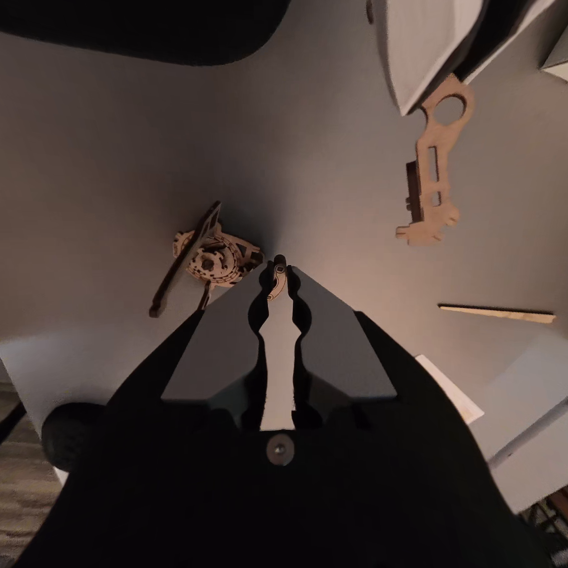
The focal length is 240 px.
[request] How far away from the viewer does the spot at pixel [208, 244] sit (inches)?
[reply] 6.0 in from the camera.
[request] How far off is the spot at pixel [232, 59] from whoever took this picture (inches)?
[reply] Close to 4.8 in.
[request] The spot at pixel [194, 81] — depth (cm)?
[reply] It's roughly 12.7 cm from the lens.
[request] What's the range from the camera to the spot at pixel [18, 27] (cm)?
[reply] It's about 11.0 cm away.
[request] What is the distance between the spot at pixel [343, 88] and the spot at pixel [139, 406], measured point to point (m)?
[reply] It comes to 0.169 m.
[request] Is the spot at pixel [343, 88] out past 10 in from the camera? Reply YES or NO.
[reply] NO
